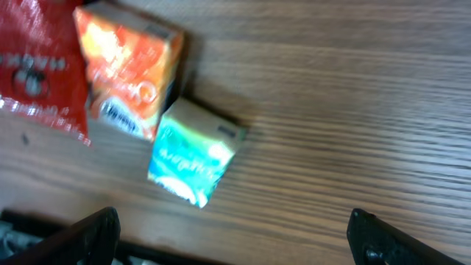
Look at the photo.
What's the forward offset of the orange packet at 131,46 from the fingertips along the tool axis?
approx. 6 centimetres
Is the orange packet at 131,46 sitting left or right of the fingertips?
left
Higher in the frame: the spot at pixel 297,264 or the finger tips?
the finger tips
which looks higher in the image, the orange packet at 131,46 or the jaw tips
the orange packet at 131,46
